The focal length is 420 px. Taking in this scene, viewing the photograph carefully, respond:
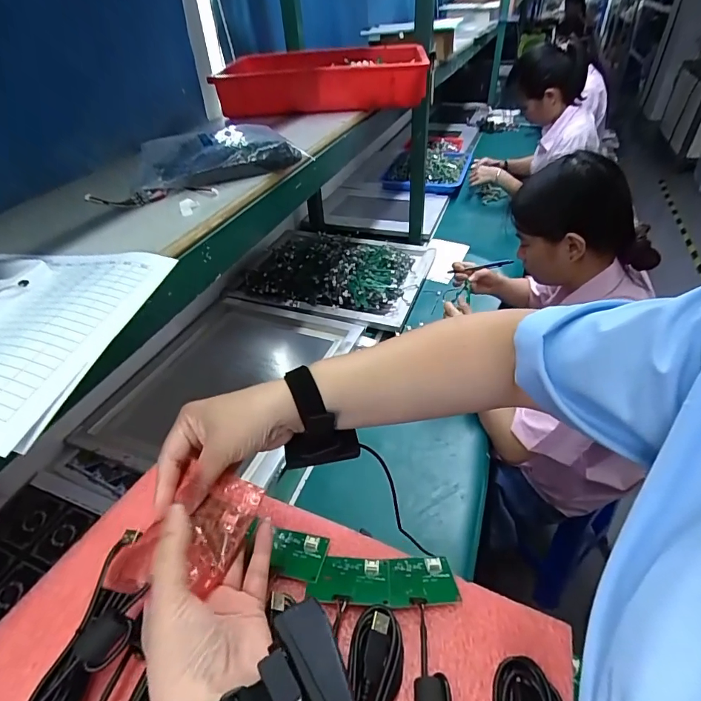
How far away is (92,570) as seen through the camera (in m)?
0.377

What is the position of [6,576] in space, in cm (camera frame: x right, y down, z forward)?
(-51.8, 34.0, 63.5)

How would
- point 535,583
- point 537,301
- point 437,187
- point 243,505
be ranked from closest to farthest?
1. point 243,505
2. point 537,301
3. point 535,583
4. point 437,187

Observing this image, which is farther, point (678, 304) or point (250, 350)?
point (250, 350)

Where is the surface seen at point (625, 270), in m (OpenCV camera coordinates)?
(0.495, -0.145, 0.760)

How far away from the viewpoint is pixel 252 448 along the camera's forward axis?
0.343 meters

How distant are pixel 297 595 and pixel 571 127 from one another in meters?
1.770

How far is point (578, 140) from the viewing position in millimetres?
1497

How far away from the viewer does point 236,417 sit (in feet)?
1.144

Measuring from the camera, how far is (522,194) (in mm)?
743

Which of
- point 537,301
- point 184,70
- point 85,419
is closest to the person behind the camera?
point 85,419

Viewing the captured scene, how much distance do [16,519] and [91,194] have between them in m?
0.550

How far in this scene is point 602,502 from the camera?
92.5 centimetres

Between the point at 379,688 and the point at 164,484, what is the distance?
0.213 m

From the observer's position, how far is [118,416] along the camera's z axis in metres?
0.863

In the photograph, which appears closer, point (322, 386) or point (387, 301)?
point (322, 386)

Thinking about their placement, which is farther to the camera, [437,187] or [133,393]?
[437,187]

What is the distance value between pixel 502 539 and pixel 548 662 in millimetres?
736

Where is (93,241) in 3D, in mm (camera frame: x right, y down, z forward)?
(-300, -127, 494)

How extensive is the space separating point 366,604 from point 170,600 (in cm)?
16.5

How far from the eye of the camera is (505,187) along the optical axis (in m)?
1.714

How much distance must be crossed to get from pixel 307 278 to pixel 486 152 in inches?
79.15

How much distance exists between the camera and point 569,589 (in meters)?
1.234
